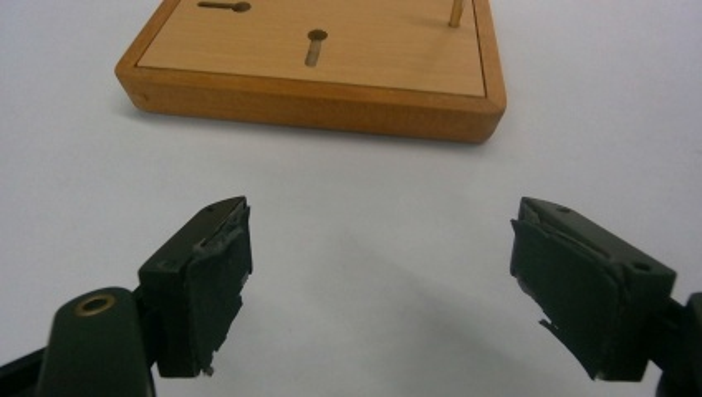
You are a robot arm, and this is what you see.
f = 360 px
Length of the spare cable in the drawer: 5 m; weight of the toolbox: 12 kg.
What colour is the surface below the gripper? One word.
White
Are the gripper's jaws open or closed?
Open
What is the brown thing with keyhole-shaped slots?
A wooden board
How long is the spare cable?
The spare cable is 5 m long.
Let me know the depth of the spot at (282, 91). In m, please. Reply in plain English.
It's about 0.156 metres away.
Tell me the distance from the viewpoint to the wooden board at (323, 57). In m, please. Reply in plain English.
Approximately 0.167 metres.
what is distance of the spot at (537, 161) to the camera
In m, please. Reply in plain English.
Depth: 0.168 metres.
